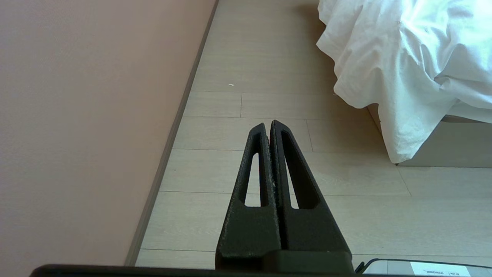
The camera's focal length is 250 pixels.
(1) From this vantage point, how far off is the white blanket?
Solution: 52.2cm
